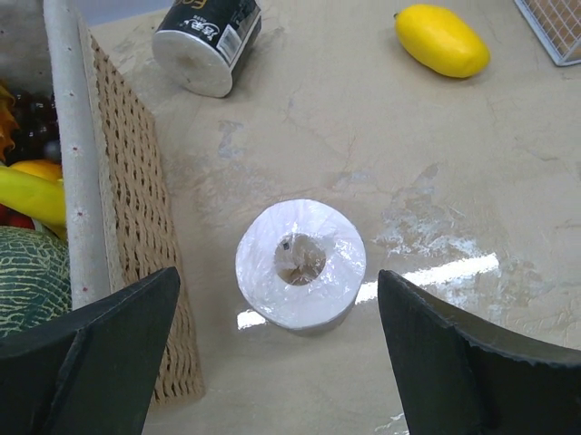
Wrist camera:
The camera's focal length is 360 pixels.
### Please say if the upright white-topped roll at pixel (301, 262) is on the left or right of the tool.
Right

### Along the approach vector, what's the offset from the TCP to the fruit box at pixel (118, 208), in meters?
Around 0.108 m

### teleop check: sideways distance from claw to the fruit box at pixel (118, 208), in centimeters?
12.9 cm to the left

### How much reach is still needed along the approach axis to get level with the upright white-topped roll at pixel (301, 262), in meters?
Around 0.072 m

